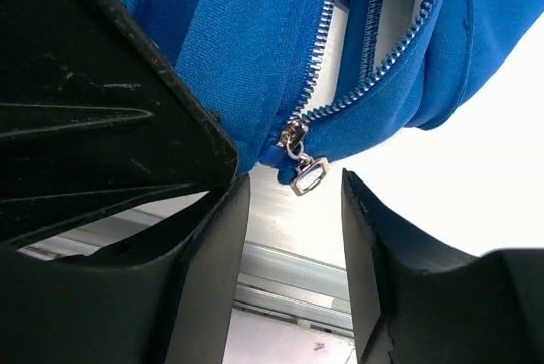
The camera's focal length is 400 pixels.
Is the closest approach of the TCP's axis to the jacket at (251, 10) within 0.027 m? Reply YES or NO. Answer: NO
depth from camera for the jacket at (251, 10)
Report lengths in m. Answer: 0.113 m
